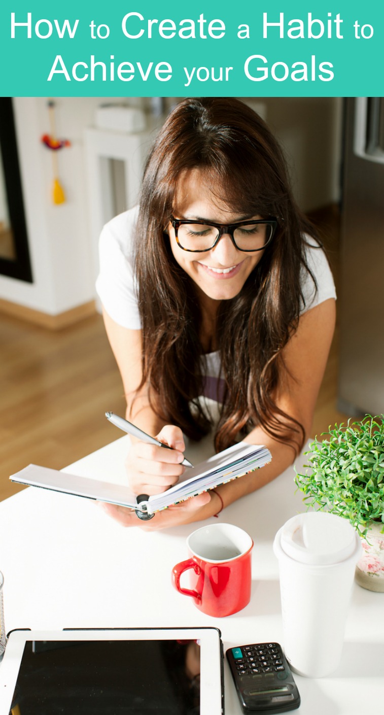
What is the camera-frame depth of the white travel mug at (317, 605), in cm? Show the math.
Edges: (317, 511), (317, 677)
True size parallel to the image plane ≈ 18.0 cm
Apparent size = 677 − 511 = 166 px
Focal length ≈ 730 px
Distance from the camera = focal length × true size ÷ apparent size = 730 × 18.0 ÷ 166 = 79.2 cm
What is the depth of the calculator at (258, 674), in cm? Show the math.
Edges: (249, 644), (269, 714)
True size parallel to the image plane ≈ 8.1 cm
Apparent size = √((269 − 249)² + (714 − 644)²) = 73 px
Distance from the camera = focal length × true size ÷ apparent size = 730 × 8.1 ÷ 73 = 81.0 cm
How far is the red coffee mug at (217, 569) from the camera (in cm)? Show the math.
Edges: (215, 523), (215, 617)
True size parallel to the image plane ≈ 11.9 cm
Apparent size = 617 − 523 = 94 px
Distance from the camera = focal length × true size ÷ apparent size = 730 × 11.9 ÷ 94 = 92.4 cm
